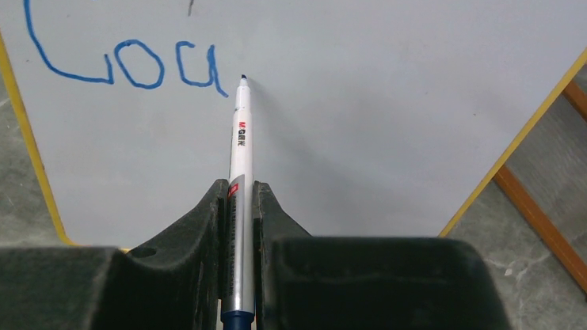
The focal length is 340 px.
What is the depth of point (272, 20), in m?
0.19
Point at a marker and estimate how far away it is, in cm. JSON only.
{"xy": [238, 307], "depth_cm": 9.9}
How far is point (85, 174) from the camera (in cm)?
24.7
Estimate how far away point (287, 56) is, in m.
0.20
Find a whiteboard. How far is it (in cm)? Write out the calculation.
Position in the image: (403, 58)
Edge pixels: (23, 103), (541, 103)
Size in pixels = 541 − 23 = 518 px
True size ≈ 34.3 cm
Distance = focal length × true size ÷ size in pixels = 340 × 34.3 ÷ 518 = 22.5 cm
